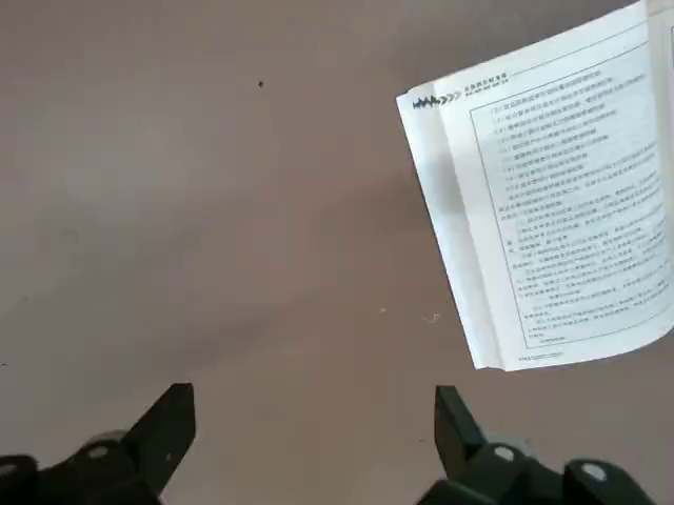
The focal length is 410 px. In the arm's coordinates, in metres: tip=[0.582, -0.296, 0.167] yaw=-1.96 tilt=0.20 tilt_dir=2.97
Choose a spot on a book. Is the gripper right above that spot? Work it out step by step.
Book: at (541, 144)
Where the gripper would land: (321, 252)
Error right in the picture ≈ 0.144 m
Error up in the picture ≈ 0.082 m
Picture right, in the arm's axes = (cos(yaw), sin(yaw)) = (cos(-1.96), sin(-1.96)) = (-0.379, -0.925)
Picture up, in the arm's axes = (-sin(yaw), cos(yaw)) = (0.925, -0.379)
Move = error right × picture right + error up × picture up = 0.144 × (-0.379, -0.925) + 0.082 × (0.925, -0.379) = (0.021, -0.164) m
New position = tip + move = (0.582, -0.296) + (0.021, -0.164) = (0.603, -0.460) m
Distance to move = √(0.021² + (-0.164)²) = 0.165 m
Lined up (within 0.02 m)? 0.165 ≥ 0.02, so no
